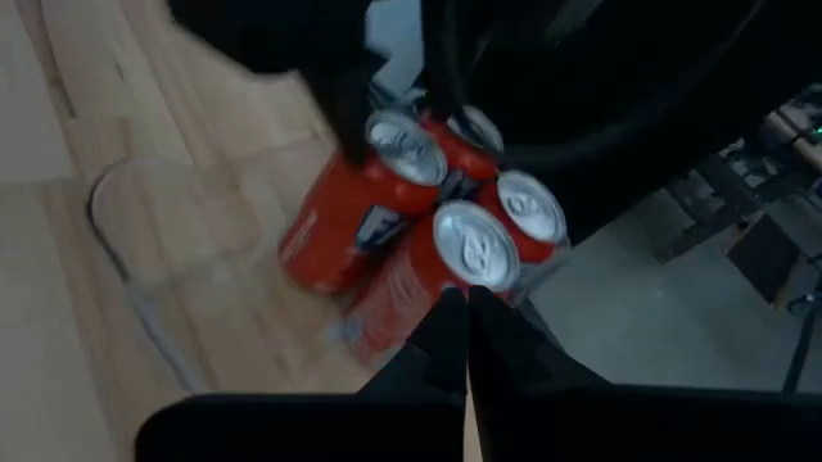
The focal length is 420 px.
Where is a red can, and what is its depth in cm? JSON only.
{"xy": [366, 199], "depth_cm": 23.5}
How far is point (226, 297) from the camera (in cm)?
27.4
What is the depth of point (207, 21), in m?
0.131
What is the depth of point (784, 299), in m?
2.754
